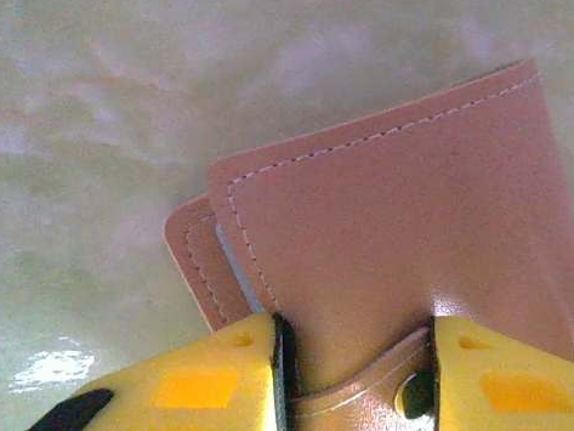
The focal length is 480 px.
Q1. How far the fingers are from the card holder near (x=402, y=227)?
A1. Around 22 mm.

